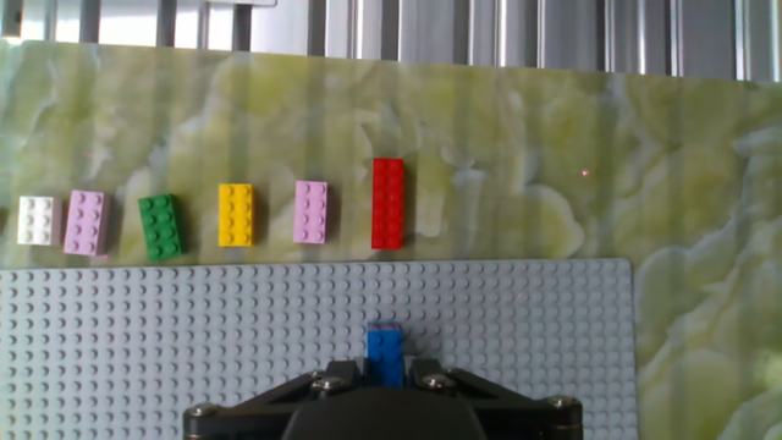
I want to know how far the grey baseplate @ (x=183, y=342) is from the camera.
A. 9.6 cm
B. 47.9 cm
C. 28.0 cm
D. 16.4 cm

C

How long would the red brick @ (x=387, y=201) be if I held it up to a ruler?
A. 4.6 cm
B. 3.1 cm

A

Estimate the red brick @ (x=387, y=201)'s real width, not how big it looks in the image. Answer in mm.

16 mm

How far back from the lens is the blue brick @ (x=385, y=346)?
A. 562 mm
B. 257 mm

B

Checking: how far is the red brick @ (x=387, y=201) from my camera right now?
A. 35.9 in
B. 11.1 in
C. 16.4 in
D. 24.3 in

B

